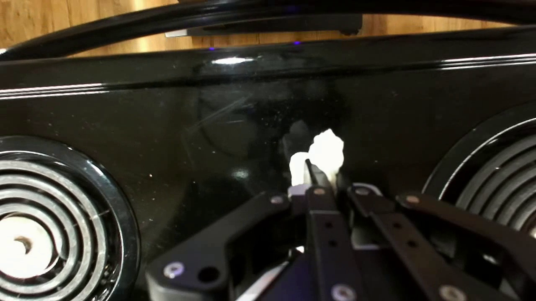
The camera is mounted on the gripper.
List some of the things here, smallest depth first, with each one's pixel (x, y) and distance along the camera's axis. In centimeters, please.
- coil stove burner: [503, 191]; 24.8 cm
- black electric stove: [162, 146]; 25.7 cm
- coil stove burner: [66, 233]; 25.8 cm

